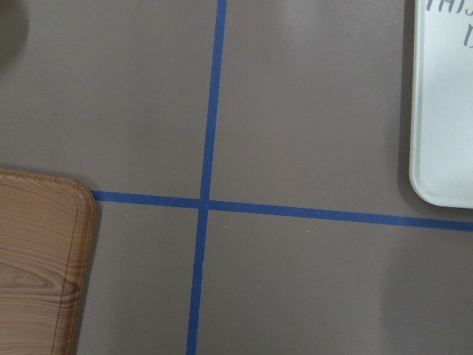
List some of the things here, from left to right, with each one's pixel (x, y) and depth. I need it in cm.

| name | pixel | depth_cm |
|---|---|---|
| brown wooden tray | [46, 222] | 33.8 |
| white tray | [441, 171] | 37.4 |

